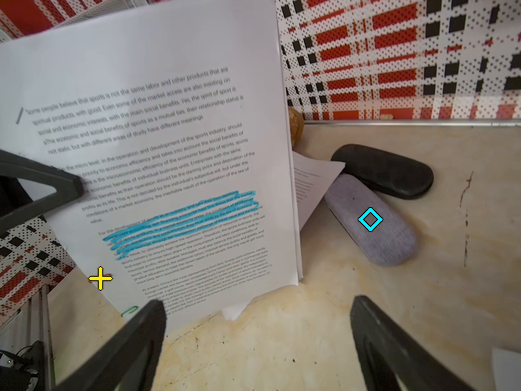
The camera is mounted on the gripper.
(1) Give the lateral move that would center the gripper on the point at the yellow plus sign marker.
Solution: 15.4 cm to the left
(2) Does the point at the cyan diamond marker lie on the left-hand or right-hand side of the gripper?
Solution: right
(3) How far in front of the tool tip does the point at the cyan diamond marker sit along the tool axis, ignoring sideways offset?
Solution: 19.0 cm
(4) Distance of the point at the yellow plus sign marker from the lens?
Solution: 21.6 cm
